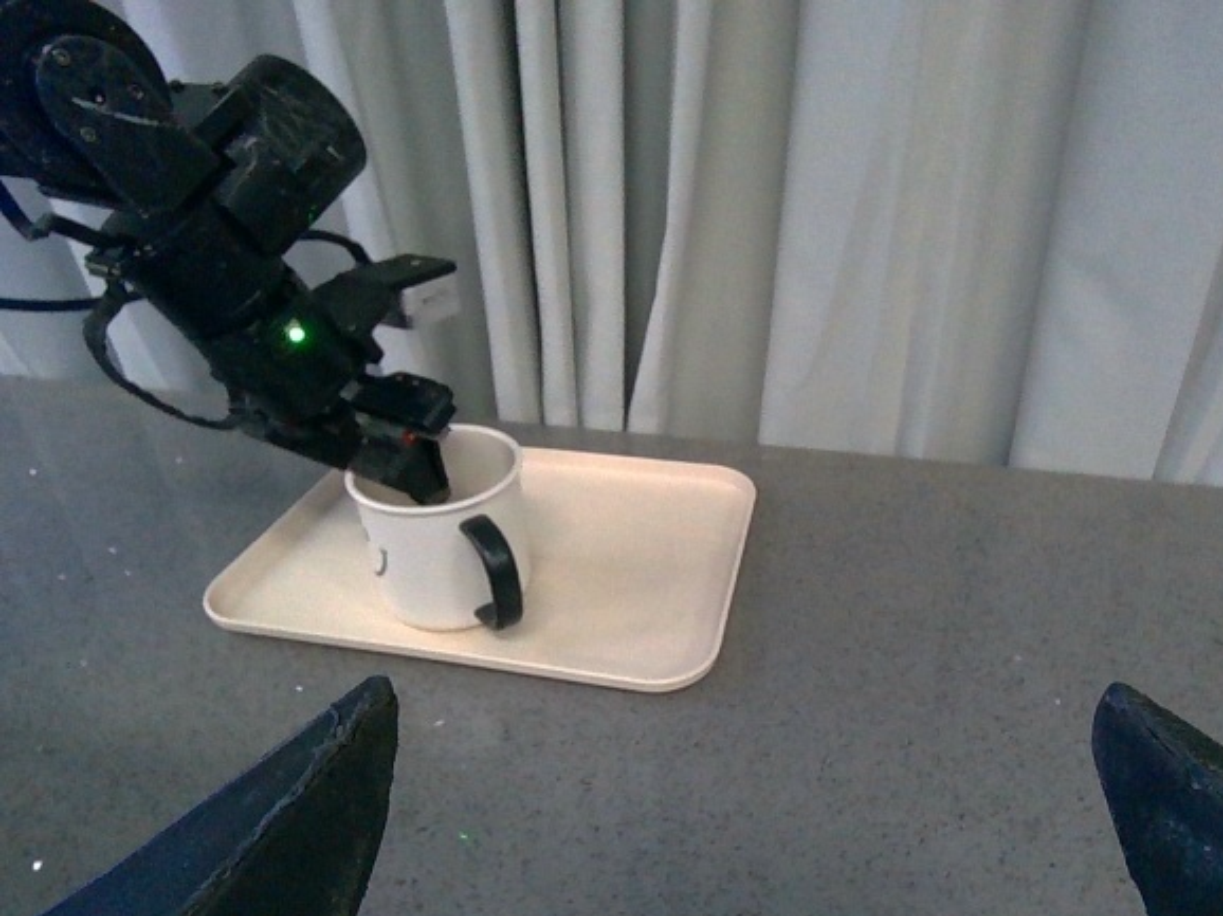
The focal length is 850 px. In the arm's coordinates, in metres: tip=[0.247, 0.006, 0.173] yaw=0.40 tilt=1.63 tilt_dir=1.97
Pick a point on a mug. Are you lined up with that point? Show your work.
Mug: pixel (449, 561)
Spot straight below the gripper: below the image
Error right in the image ≈ -0.130 m
Error up in the image ≈ 0.304 m
Image right, in the arm's axes = (cos(yaw), sin(yaw)) = (cos(0.40), sin(0.40)) = (0.921, 0.389)
Image up, in the arm's axes = (-sin(yaw), cos(yaw)) = (-0.389, 0.921)
Move = error right × image right + error up × image up = -0.130 × (0.921, 0.389) + 0.304 × (-0.389, 0.921) = (-0.238, 0.229) m
Target = tip + move = (0.247, 0.006) + (-0.238, 0.229) = (0.009, 0.235) m
Distance to move = √((-0.238)² + 0.229²) = 0.330 m
Lined up (within 0.02 m)? 0.330 ≥ 0.02, so no
